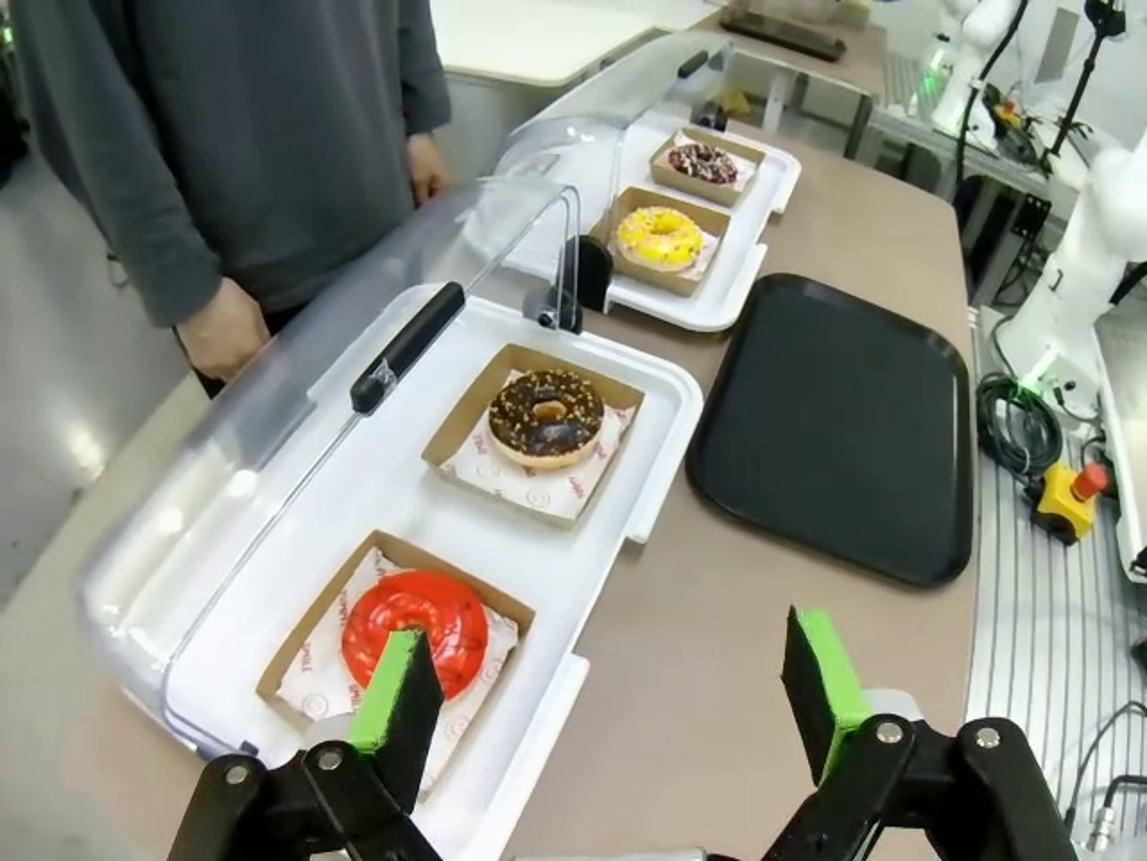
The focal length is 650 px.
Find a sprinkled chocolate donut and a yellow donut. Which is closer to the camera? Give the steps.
Sprinkled chocolate donut: pixel (547, 417), depth: about 52.1 cm
Yellow donut: pixel (658, 237), depth: about 68.3 cm
Compare the depths: 52.1 < 68.3
Closer to the camera: sprinkled chocolate donut
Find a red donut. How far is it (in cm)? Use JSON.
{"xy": [427, 601], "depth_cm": 40.4}
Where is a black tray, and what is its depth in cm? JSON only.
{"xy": [834, 438], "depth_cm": 56.5}
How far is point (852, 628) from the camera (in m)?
0.448
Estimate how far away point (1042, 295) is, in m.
0.770
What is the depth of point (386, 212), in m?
0.651
